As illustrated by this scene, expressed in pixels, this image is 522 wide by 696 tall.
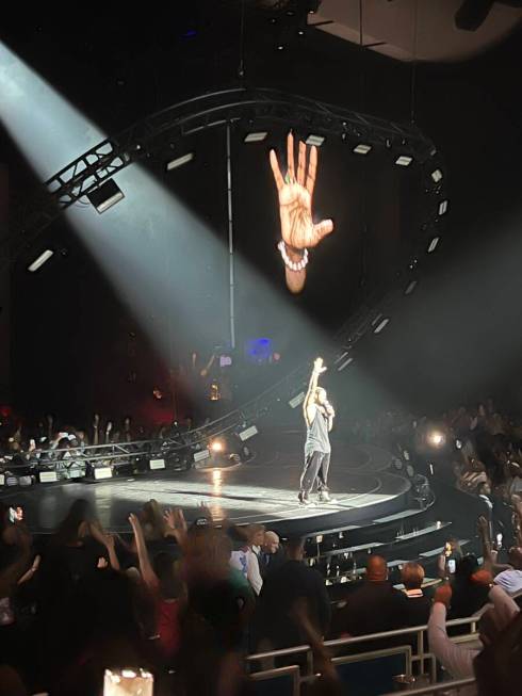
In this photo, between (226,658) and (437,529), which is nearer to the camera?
(226,658)

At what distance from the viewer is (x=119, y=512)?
452 inches

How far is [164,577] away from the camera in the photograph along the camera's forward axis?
4738 millimetres

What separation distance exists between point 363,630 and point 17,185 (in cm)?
1445

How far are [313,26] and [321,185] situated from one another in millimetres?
5404

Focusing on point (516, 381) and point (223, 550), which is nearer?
point (223, 550)

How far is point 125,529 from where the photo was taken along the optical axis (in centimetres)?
1029

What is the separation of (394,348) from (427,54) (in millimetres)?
6186

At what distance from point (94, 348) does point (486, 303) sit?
782cm

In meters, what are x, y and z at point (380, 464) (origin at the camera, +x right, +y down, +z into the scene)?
(1.93, 1.87, 15.86)

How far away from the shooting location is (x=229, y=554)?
4434mm

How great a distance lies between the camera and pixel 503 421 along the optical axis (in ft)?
50.2

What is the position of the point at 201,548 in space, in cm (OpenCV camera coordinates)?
(-26, 86, 426)

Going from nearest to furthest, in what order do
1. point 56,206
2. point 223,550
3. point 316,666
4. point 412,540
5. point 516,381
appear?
point 316,666
point 223,550
point 412,540
point 56,206
point 516,381

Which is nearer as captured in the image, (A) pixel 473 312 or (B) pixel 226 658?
(B) pixel 226 658

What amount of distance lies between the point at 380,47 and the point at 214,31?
10.1ft

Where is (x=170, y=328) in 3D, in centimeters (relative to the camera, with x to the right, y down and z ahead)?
(-187, -40, 2045)

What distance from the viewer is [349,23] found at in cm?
1738

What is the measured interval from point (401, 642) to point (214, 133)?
56.0 ft

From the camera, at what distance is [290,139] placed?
632 inches

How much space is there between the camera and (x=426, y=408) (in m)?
20.6

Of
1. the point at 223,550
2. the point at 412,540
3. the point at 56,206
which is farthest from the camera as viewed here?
the point at 56,206

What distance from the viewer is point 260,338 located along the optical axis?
72.8ft
